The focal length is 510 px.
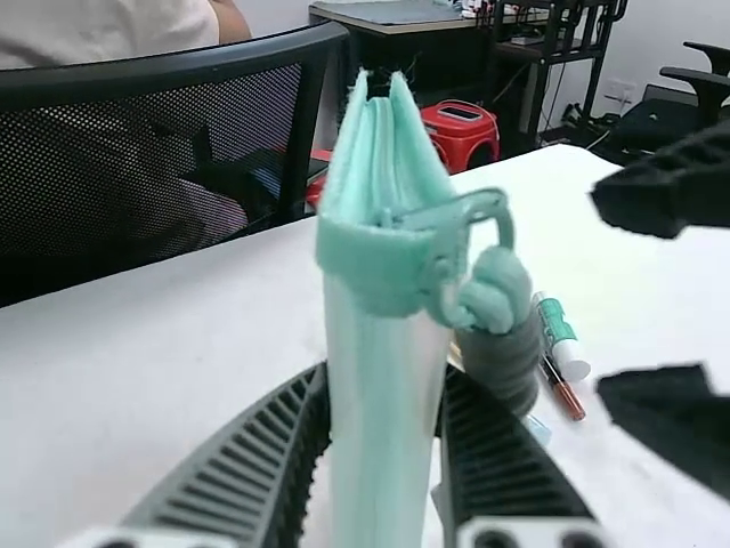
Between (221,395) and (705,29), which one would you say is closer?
(221,395)

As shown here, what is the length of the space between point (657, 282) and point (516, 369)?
37.9 centimetres

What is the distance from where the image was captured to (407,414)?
114mm

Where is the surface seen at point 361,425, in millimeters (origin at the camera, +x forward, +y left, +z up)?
(117, 1, -33)

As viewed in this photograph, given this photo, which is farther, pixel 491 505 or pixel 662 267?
pixel 662 267

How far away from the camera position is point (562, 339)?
1.185ft

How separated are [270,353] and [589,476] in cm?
20.7

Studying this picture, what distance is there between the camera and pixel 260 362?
343 millimetres

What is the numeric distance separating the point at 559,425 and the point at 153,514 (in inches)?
10.94

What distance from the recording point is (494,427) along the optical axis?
109 millimetres

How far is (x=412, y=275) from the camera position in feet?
0.29

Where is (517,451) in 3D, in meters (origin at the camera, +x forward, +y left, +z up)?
(0.103, -0.030, -0.035)

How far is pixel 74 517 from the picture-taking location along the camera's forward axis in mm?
266

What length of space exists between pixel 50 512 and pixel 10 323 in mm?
187

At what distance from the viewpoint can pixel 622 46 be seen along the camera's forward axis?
2.55 m

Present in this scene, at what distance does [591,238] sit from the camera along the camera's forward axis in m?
0.49

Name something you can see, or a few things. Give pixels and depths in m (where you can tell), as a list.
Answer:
- mesh chair (137, 148)
- pouch (381, 343): 0.103 m

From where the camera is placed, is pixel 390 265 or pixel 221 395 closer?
pixel 390 265
